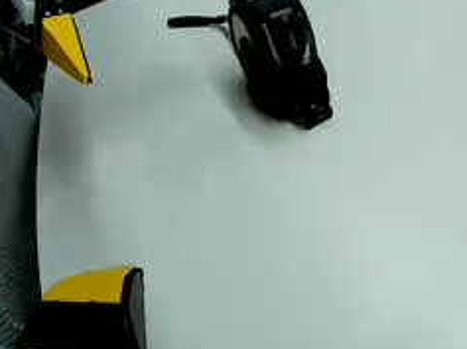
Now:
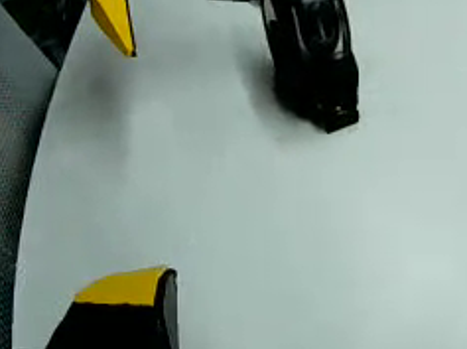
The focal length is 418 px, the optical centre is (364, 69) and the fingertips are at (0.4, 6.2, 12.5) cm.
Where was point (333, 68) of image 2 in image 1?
[305, 72]
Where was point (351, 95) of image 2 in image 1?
[323, 93]
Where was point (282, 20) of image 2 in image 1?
[255, 36]
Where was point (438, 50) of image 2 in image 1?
[393, 47]
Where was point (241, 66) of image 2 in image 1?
[213, 81]
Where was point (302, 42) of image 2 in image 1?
[275, 52]
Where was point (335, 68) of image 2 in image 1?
[307, 72]
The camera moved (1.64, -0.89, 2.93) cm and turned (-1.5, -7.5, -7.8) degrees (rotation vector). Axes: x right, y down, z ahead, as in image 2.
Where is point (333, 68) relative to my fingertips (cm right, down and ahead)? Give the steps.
Match in image 1: (305, 72)
Lens distortion: small
Without the rotation = (305, 72) rotated by (1.5, 7.5, 7.8) degrees = (361, 57)
Parallax in x = 361 − 333 = 28 px
Pixels from centre = 361 − 364 = -3 px
Depth = (focal length × move right − pixels from centre × move ahead) / parallax = (418 × 1.64 − (-3) × 2.93) / 28 = (685.52 − (-8.79)) / 28 = 694.31 / 28 = 24.8 cm
Right of the camera = (x − centre x) × depth / focal length = (333 − 364) × 24.8 / 418 = -1.8 cm
Down from the camera = (y − centre y) × depth / focal length = (68 − 69) × 24.8 / 418 = -0.1 cm
From the fingertips = (right, down, depth) − fingertips = (-1.8, -0.1, 24.8) − (0.4, 6.2, 12.5) = (-2.2, -6.3, 12.3) cm
Is that point where the fingertips would close? no
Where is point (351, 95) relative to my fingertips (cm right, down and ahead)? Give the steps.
Match in image 1: (323, 93)
Lens distortion: small
Without the rotation = (323, 93) rotated by (1.5, 7.5, 7.8) degrees = (376, 80)
Parallax in x = 376 − 351 = 25 px
Pixels from centre = 376 − 364 = 12 px
Depth = (focal length × move right − pixels from centre × move ahead) / parallax = (418 × 1.64 − 12 × 2.93) / 25 = (685.52 − 35.16) / 25 = 650.36 / 25 = 26.0 cm
Right of the camera = (x − centre x) × depth / focal length = (351 − 364) × 26.0 / 418 = -0.8 cm
Down from the camera = (y − centre y) × depth / focal length = (95 − 69) × 26.0 / 418 = 1.6 cm
From the fingertips = (right, down, depth) − fingertips = (-0.8, 1.6, 26.0) − (0.4, 6.2, 12.5) = (-1.2, -4.6, 13.5) cm
Is that point where the fingertips would close? no
